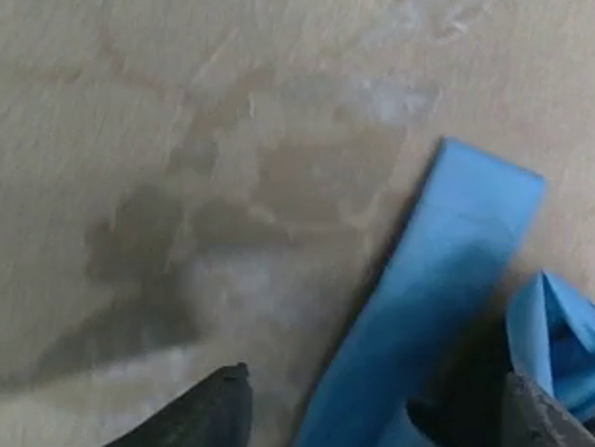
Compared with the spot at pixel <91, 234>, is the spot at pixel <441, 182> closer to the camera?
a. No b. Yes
a.
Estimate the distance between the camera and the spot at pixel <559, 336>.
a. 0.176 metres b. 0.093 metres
a.
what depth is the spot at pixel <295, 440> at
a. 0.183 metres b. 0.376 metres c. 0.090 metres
a.
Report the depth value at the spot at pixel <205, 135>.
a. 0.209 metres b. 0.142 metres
b.
